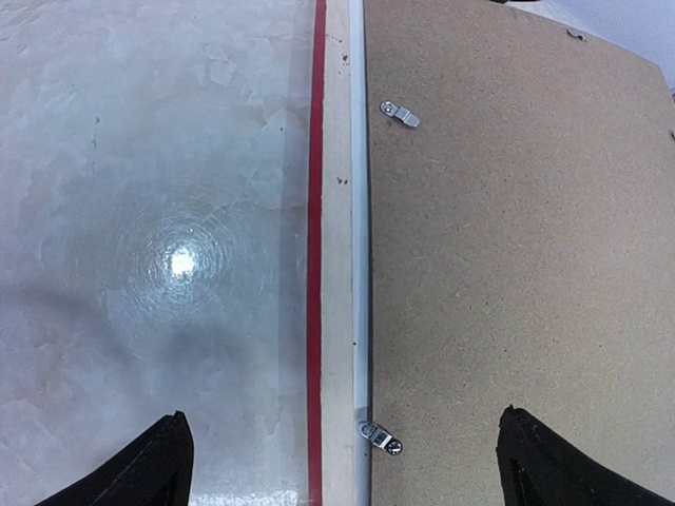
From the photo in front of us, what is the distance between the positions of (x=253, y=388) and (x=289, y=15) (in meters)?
0.216

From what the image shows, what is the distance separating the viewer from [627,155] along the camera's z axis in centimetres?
25.0

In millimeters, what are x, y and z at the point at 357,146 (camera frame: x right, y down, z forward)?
(10, -58, 194)

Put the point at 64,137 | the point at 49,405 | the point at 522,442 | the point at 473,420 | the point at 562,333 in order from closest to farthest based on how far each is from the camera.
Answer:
1. the point at 522,442
2. the point at 49,405
3. the point at 64,137
4. the point at 473,420
5. the point at 562,333

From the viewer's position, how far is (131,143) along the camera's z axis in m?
0.156

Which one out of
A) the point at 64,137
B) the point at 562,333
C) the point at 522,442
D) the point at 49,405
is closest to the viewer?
the point at 522,442

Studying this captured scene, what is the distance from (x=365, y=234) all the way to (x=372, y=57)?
0.367 feet

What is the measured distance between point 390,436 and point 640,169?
0.310 m

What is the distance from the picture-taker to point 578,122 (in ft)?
0.779

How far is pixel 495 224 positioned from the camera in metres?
0.205

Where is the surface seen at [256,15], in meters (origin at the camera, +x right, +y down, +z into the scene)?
(-0.050, -0.146, 0.192)

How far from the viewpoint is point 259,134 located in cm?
18.1

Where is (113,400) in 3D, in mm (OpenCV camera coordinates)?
(-99, 65, 135)

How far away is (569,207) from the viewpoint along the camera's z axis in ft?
0.722

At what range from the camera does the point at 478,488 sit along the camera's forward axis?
17.6 centimetres

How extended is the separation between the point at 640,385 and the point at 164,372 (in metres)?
0.333

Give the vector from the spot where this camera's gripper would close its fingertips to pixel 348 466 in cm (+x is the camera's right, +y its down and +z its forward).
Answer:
(0.4, 5.5, 7.0)

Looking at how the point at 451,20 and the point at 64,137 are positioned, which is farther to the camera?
the point at 451,20

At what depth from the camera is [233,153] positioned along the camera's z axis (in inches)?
6.87

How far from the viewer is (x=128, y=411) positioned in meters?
0.137

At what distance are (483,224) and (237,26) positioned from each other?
0.185 meters

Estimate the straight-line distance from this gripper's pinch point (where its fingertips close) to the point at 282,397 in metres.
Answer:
0.077

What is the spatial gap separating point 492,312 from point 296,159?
5.31 inches

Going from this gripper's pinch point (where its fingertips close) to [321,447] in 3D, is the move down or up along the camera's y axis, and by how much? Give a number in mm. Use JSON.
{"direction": "down", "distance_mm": 43}

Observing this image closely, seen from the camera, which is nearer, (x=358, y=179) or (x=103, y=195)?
(x=103, y=195)

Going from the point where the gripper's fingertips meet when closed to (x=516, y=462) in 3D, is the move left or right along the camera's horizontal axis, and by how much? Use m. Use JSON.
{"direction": "right", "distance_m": 0.046}

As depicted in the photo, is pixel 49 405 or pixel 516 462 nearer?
pixel 516 462
